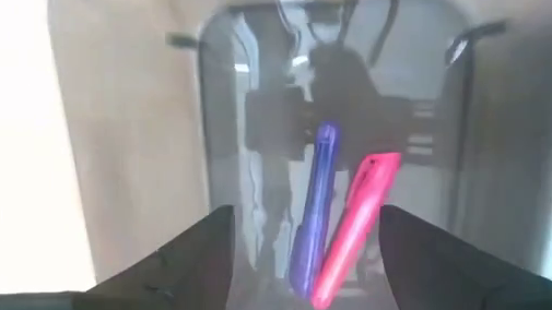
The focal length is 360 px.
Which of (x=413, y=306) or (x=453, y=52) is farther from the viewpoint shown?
(x=453, y=52)

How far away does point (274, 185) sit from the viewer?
0.175m

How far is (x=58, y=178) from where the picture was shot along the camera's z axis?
0.195m

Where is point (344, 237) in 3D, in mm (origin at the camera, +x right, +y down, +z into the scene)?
(32, 38, 161)

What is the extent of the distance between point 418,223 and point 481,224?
0.308 ft

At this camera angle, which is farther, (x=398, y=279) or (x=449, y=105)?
(x=449, y=105)

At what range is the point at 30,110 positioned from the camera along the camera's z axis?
0.614 ft

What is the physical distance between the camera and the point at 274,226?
0.181m

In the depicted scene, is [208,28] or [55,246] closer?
[208,28]

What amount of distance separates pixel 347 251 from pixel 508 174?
0.261 feet

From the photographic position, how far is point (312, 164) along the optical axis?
0.169 m

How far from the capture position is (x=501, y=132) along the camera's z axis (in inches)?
5.98

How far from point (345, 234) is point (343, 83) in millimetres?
68

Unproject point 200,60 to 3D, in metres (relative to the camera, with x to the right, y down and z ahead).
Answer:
(-0.035, -0.044, 0.165)

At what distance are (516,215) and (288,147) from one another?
0.109 m

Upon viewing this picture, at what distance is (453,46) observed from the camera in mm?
147

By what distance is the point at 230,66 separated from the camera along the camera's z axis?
164 mm
